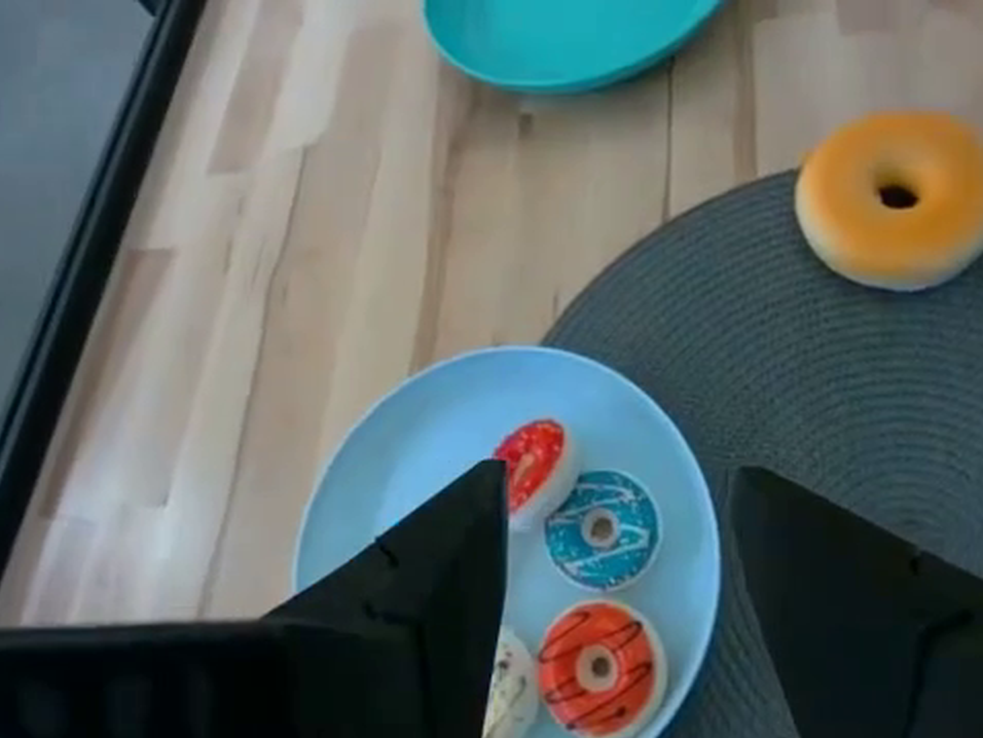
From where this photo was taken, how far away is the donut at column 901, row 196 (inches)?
11.2 inches
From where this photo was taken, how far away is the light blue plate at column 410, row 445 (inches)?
12.4 inches
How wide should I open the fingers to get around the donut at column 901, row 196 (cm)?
8.1 centimeters
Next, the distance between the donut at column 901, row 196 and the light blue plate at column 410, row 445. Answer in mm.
246 millimeters
